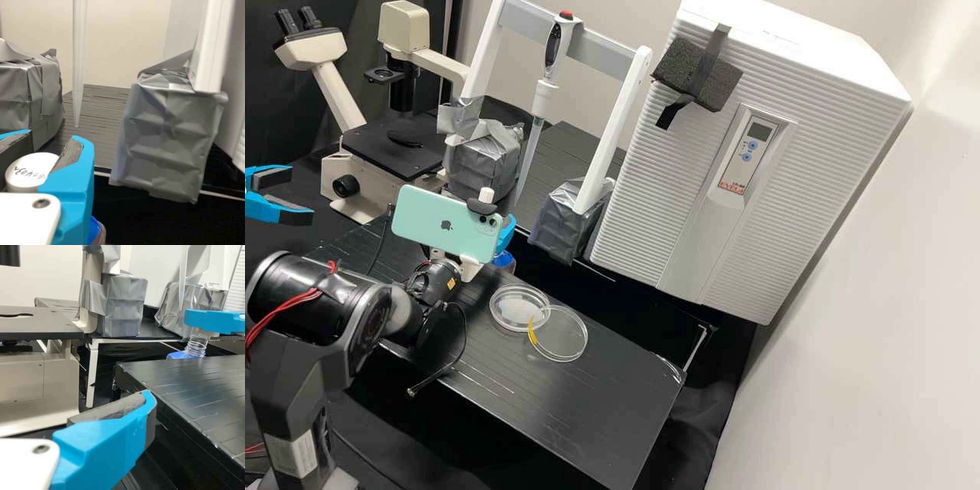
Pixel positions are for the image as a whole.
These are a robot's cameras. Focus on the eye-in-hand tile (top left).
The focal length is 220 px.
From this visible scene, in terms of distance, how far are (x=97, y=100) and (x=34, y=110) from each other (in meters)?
0.313

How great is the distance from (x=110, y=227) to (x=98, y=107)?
288 millimetres

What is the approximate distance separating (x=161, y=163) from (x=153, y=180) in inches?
0.92

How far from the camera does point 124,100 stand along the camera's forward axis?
61.0 centimetres

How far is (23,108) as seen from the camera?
26.2 cm

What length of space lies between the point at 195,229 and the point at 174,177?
0.093 meters

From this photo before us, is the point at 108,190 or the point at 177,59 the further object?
the point at 108,190

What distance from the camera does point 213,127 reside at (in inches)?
8.18

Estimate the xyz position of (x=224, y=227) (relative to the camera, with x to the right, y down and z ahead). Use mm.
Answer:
(121, 124, 272)

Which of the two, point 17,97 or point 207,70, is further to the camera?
point 17,97

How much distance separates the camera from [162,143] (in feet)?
0.729

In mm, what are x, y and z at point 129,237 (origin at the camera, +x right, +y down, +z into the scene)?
(9, 152, 299)

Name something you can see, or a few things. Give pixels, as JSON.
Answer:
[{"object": "white cap", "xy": [30, 171]}]

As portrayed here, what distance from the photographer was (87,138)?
0.353 meters

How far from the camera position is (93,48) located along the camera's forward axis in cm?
76.6

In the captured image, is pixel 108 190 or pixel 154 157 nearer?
pixel 154 157

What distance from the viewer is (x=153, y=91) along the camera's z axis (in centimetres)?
20.5

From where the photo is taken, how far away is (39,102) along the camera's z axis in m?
0.281
